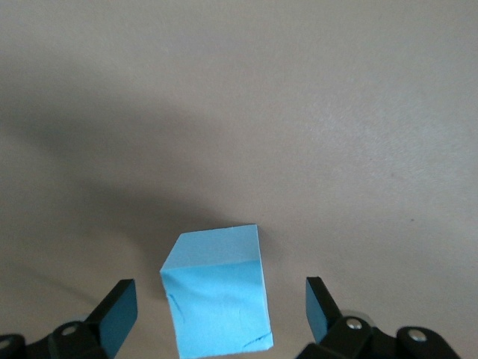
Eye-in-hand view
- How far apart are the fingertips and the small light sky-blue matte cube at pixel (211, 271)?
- 1.7 cm
